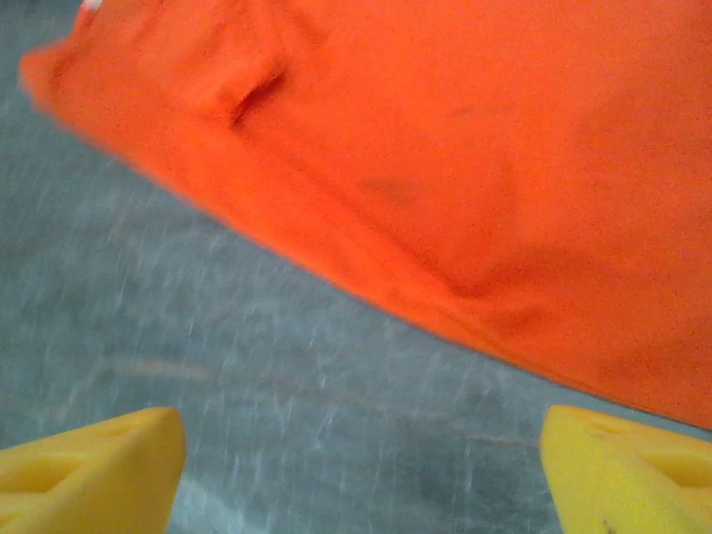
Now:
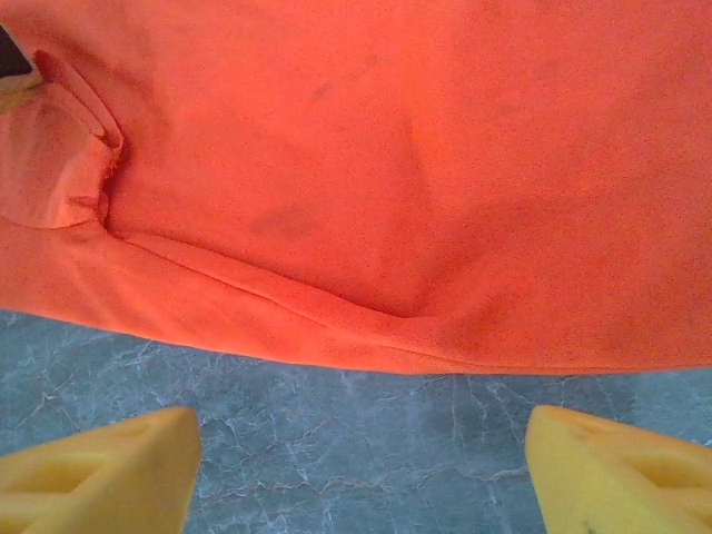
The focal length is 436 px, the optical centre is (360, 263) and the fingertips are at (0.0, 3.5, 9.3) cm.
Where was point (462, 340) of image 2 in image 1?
[502, 328]
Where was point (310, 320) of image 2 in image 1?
[385, 268]
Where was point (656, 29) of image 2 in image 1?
out of view
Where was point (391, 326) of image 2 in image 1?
[450, 297]
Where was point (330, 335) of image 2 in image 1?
[397, 285]
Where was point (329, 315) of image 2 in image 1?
[402, 270]
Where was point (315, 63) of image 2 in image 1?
[464, 90]
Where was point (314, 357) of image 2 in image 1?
[375, 296]
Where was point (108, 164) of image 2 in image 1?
[262, 81]
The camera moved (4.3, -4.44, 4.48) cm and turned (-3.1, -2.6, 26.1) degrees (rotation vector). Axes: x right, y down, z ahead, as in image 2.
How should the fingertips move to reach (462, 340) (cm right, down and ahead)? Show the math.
Same point in image 1: (502, 328)
Lens distortion: small
Corrected for the turn = (502, 328) rotated by (3.1, 2.6, -26.1) degrees = (532, 231)
Parallax in y = 231 − 340 = -109 px
Pixels from centre = 231 − 263 = -32 px
Depth = (focal length × move down − pixels from centre × move ahead) ÷ parallax = (436 × (-4.44) − (-32) × 4.48) ÷ (-109) = (-1935.84 − (-143.36)) ÷ (-109) = -1792.48 ÷ (-109) = 16.4 cm
Right of the camera = (x − centre x) × depth ÷ focal length = (462 − 360) × 16.4 ÷ 436 = 3.8 cm
Down from the camera = (y − centre y) × depth ÷ focal length = (340 − 263) × 16.4 ÷ 436 = 2.9 cm
Offset = (right, down, depth) − fingertips = (3.8, 2.9, 16.4) − (0.0, 3.5, 9.3) = (3.8, -0.6, 7.1) cm
Between the fingers? no
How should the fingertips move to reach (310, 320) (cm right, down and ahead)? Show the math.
Same point in image 1: (385, 268)
Lens distortion: small
Corrected for the turn = (385, 268) rotated by (3.1, 2.6, -26.1) degrees = (399, 229)
Parallax in y = 229 − 320 = -91 px
Pixels from centre = 229 − 263 = -34 px
Depth = (focal length × move down − pixels from centre × move ahead) ÷ parallax = (436 × (-4.44) − (-34) × 4.48) ÷ (-91) = (-1935.84 − (-152.32)) ÷ (-91) = -1783.52 ÷ (-91) = 19.6 cm
Right of the camera = (x − centre x) × depth ÷ focal length = (310 − 360) × 19.6 ÷ 436 = -2.2 cm
Down from the camera = (y − centre y) × depth ÷ focal length = (320 − 263) × 19.6 ÷ 436 = 2.6 cm
Offset = (right, down, depth) − fingertips = (-2.2, 2.6, 19.6) − (0.0, 3.5, 9.3) = (-2.2, -0.9, 10.3) cm
Between the fingers? no
